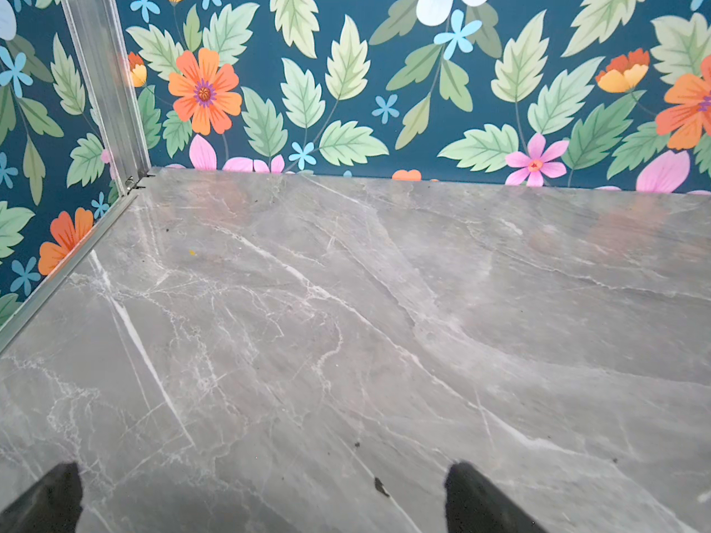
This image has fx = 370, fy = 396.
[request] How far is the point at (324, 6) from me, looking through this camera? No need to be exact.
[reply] Roughly 15 inches from the viewpoint.
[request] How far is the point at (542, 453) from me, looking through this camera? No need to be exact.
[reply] Roughly 8 inches from the viewpoint.
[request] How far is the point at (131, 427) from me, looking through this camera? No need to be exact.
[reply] Roughly 7 inches from the viewpoint.
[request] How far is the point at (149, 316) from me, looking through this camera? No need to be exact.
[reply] Roughly 9 inches from the viewpoint.
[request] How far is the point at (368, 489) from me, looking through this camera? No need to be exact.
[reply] Roughly 7 inches from the viewpoint.
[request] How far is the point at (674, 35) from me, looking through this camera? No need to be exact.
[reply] Roughly 16 inches from the viewpoint.
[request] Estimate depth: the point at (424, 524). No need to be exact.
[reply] Looks like 7 inches.
